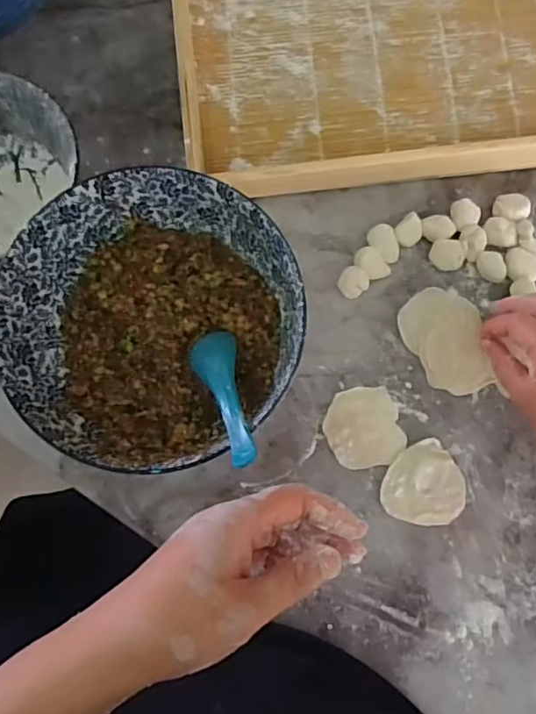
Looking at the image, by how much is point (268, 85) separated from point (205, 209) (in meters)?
0.160

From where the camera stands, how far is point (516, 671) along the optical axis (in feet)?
1.448

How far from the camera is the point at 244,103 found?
0.506 m

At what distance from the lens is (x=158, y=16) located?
0.527m

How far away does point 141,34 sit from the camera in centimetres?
52.6

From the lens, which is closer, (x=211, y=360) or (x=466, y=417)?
(x=211, y=360)

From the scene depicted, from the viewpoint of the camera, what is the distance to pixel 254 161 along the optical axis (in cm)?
50.0

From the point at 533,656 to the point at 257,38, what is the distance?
1.924 feet

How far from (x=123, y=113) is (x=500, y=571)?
0.515 meters

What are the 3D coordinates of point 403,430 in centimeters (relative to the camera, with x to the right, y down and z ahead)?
(11.6, 6.2, 46.8)

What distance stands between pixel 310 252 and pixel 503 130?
0.208 metres

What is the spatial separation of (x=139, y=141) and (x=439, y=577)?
0.458 metres

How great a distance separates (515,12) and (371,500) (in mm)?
469

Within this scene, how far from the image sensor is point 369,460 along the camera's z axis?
0.467m

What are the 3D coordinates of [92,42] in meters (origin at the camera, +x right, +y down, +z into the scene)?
(-0.162, -0.292, 0.526)

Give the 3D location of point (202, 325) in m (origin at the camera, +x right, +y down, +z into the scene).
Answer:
(-0.050, -0.024, 0.438)

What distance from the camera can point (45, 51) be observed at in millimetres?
523

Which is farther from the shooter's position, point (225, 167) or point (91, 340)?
point (225, 167)

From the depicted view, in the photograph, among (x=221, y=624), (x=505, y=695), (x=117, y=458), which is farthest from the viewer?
(x=505, y=695)

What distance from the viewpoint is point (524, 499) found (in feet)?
1.505

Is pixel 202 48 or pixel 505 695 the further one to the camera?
pixel 202 48

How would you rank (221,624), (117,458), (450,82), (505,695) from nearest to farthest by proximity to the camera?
(221,624) → (117,458) → (505,695) → (450,82)

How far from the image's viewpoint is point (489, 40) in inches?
19.81
